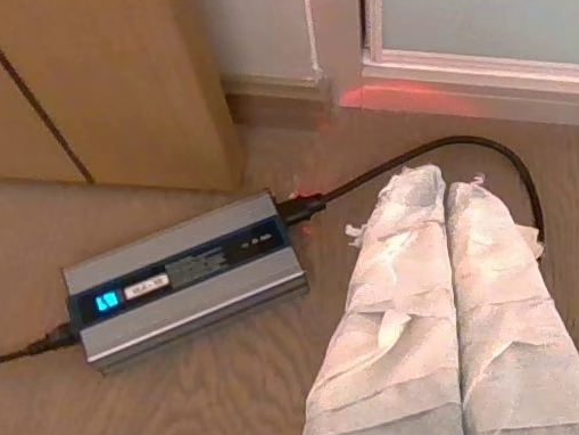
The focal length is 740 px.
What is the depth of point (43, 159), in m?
0.73
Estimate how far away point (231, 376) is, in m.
0.71
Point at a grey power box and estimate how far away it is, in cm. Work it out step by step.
Position in the image: (211, 270)
Opposite edges: (73, 325), (288, 239)
Span in the image = √((288 − 73)² + (325 − 239)²) = 232 px
Actual span ≈ 21.1 cm
Depth = focal length × actual span ÷ span in the image = 740 × 21.1 ÷ 232 = 67.3 cm
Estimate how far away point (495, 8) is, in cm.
69.9
